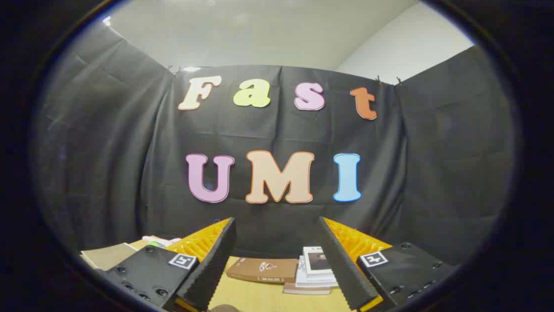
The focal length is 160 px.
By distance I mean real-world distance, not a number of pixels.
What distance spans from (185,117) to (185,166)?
40.1 cm

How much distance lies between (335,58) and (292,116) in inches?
92.55

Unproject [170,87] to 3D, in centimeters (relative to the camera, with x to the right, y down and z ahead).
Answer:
(-88.3, -65.2, 102.9)

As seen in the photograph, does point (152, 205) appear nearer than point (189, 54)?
Yes

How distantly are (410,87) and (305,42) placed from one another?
2021 millimetres

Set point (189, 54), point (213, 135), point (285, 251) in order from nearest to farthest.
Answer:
1. point (285, 251)
2. point (213, 135)
3. point (189, 54)

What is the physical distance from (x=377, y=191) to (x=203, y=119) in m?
1.160

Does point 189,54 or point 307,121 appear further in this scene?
point 189,54

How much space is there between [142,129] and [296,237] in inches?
49.57

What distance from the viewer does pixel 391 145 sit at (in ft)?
2.541

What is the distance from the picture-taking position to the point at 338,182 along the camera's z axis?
0.831 metres

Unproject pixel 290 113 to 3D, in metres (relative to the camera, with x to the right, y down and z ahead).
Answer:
(0.083, -0.294, 0.956)

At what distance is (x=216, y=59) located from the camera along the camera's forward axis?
216.3 centimetres

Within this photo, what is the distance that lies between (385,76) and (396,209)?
5.147 ft

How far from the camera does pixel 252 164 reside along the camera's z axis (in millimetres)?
899

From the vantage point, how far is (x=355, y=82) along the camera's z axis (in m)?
0.973

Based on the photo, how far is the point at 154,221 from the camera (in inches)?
29.89

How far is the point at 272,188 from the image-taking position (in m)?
0.861

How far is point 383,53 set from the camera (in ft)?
4.100

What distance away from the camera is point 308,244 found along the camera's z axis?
77.0 cm

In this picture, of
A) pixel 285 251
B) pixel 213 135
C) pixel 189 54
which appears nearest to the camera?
pixel 285 251

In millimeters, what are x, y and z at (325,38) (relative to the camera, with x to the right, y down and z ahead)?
(738, -2114, 1822)
